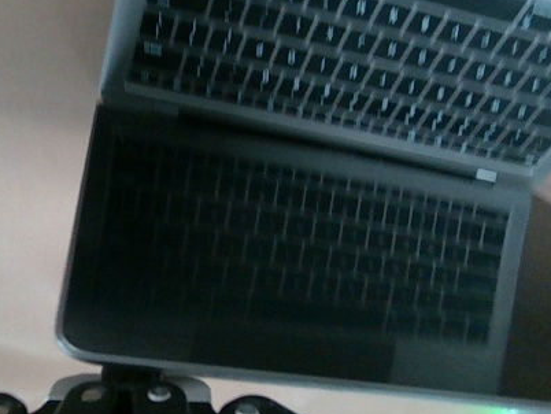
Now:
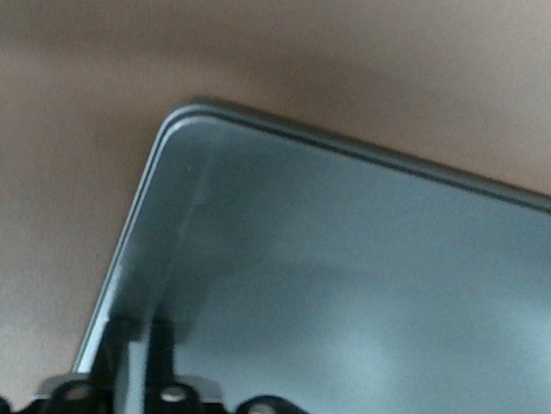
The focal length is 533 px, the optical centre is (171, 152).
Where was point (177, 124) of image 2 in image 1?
out of view
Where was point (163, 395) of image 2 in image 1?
on the gripper
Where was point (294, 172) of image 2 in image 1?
out of view
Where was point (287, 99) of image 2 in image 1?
out of view
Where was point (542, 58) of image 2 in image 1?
out of view
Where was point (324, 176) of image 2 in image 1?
out of view
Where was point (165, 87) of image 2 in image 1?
out of view
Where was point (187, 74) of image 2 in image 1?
out of view
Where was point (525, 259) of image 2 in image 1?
out of view
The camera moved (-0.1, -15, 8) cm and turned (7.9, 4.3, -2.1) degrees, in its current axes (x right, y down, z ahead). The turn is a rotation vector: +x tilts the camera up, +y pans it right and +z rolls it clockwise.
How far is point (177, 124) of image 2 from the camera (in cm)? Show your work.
In image 1: out of view, so can't triangulate
Estimated depth: about 13.3 cm
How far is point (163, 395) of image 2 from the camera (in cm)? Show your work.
In image 1: it moves with the camera, so can't triangulate
Estimated depth: about 11.6 cm
